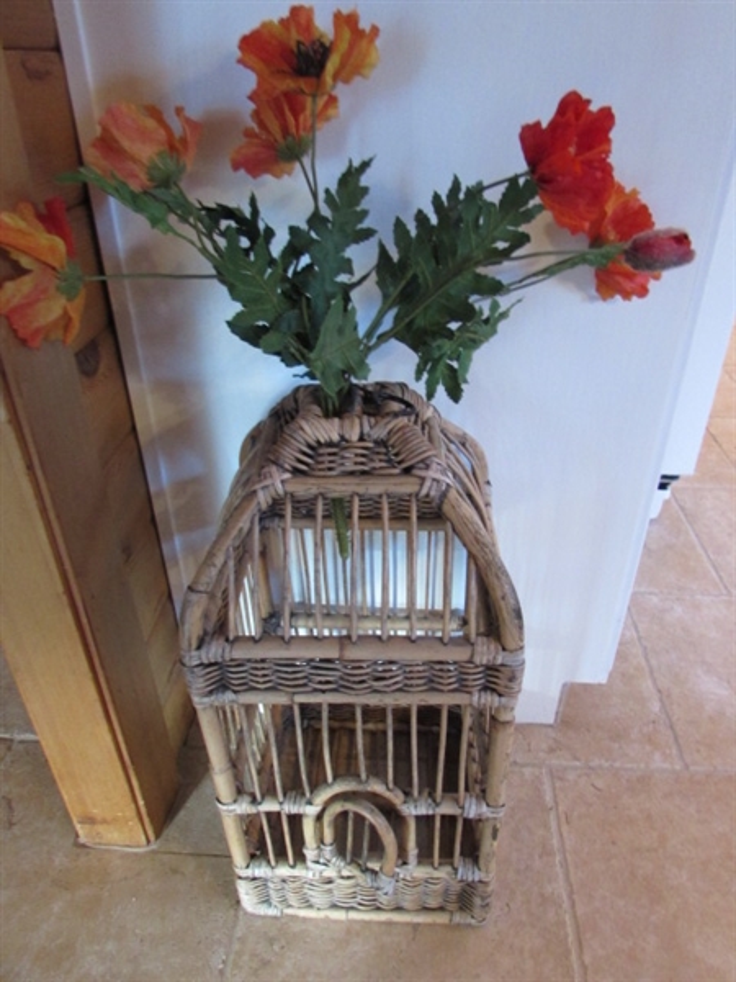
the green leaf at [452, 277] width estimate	10.7 cm.
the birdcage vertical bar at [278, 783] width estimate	0.7 cm.
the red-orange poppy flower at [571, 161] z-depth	66.2 cm.
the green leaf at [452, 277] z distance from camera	70.3 cm.
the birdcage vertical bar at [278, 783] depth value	81.6 cm.
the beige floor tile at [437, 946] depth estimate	88.8 cm.
